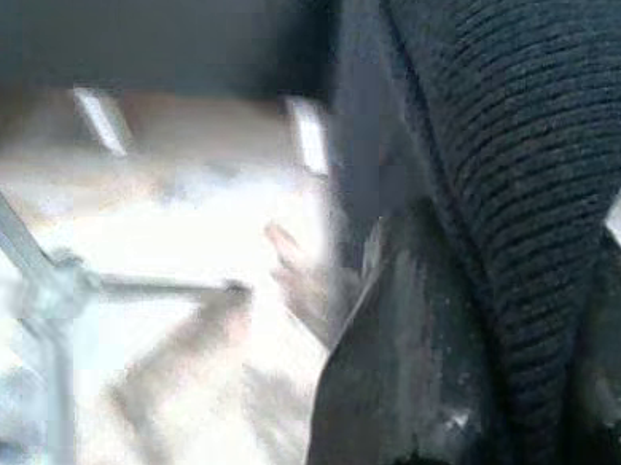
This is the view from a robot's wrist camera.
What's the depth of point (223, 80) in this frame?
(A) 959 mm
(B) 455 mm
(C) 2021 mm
(A) 959 mm
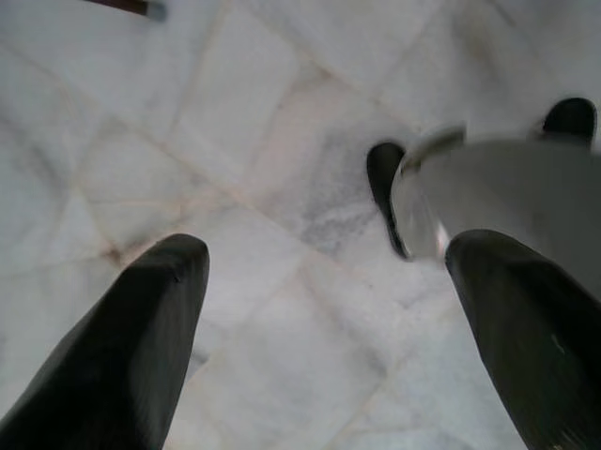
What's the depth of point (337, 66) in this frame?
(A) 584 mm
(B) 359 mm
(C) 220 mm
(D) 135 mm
(A) 584 mm
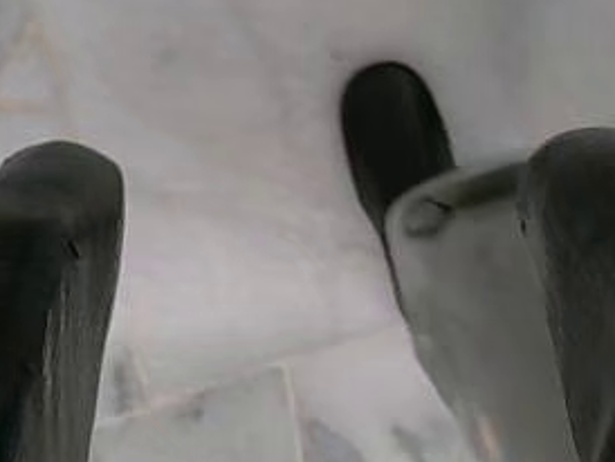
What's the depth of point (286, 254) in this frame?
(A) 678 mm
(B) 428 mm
(A) 678 mm
